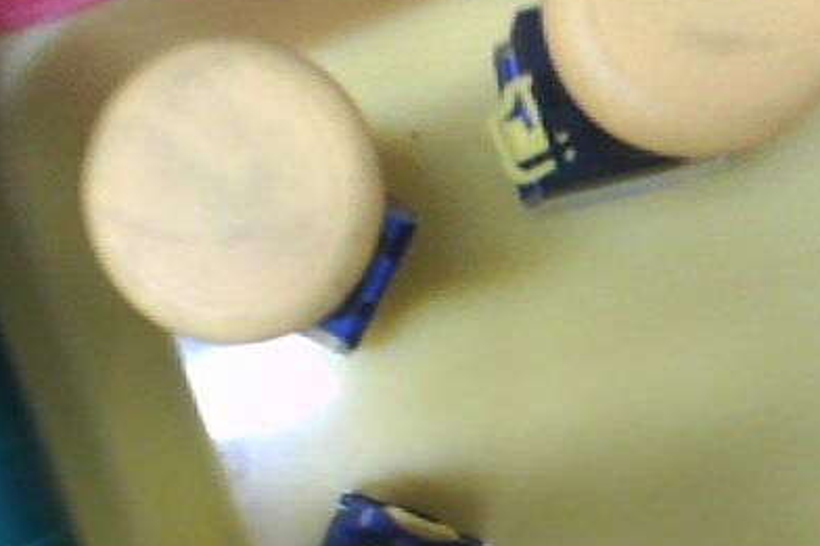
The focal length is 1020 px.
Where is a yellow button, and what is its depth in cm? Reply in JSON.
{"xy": [233, 180], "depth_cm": 13.5}
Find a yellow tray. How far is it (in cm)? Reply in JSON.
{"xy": [708, 404], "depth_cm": 20.4}
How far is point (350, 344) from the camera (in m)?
0.191
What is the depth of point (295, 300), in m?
0.134
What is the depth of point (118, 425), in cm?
19.2
